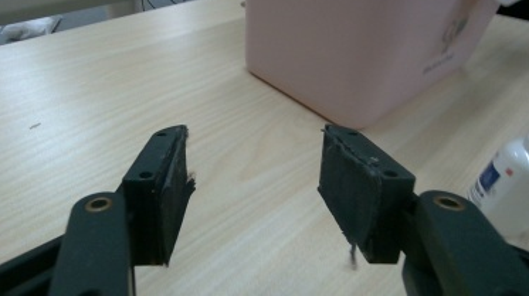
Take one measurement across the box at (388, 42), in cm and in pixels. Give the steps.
Real span ≈ 24.4 cm
Edge pixels: (246, 42), (477, 42)
Span in pixels = 477 - 246 = 231 px
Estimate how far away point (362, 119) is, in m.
0.24
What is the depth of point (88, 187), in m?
0.20
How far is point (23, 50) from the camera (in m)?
0.38
